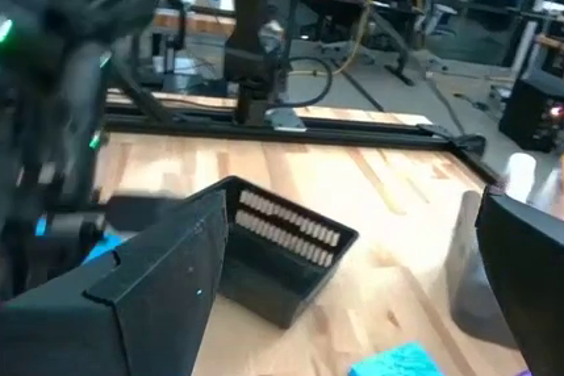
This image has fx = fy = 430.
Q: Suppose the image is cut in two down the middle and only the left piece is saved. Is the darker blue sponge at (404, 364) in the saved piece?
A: no
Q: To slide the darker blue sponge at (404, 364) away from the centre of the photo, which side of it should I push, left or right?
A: left
